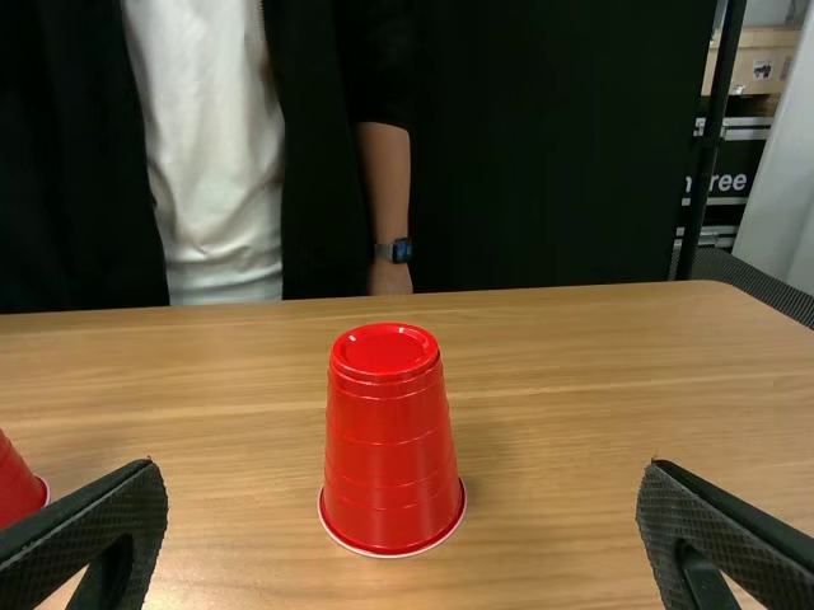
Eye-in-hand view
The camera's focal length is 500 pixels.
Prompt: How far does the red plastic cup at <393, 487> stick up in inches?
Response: 4.5

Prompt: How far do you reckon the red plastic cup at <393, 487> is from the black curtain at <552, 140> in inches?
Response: 25.0

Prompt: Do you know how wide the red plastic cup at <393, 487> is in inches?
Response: 3.0

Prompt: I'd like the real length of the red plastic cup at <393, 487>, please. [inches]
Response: 5.4

